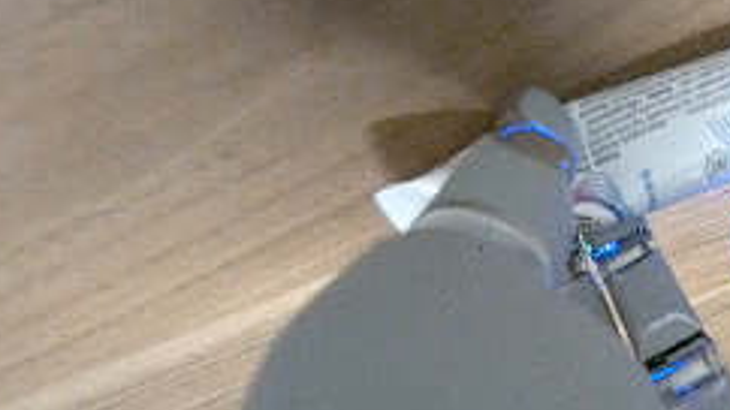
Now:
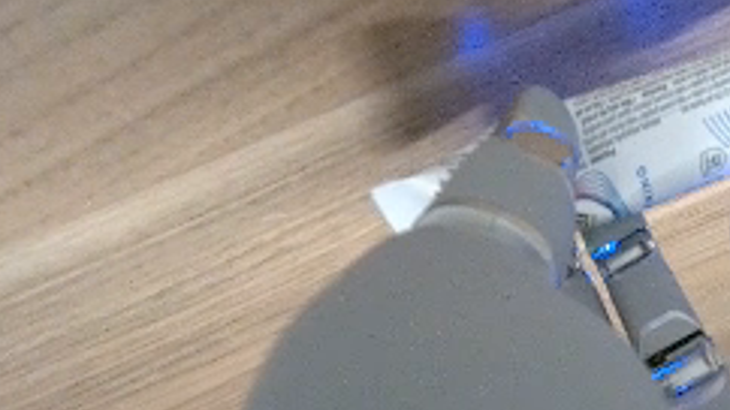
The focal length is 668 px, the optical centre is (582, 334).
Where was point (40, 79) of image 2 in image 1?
[131, 247]
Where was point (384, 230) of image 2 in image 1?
hidden
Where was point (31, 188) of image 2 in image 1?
[107, 328]
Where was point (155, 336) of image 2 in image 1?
out of view
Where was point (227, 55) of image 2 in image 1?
[300, 217]
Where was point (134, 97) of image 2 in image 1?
[212, 254]
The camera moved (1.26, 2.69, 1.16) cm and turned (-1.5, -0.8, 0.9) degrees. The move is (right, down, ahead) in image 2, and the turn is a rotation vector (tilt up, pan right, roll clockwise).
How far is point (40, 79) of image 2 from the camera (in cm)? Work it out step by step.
In image 1: (131, 247)
Lens distortion: small, but non-square pixels can throw off triangulation
Depth ≈ 13.2 cm
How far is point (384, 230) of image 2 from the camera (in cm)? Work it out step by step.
In image 1: hidden, so can't triangulate
Depth ≈ 21.1 cm
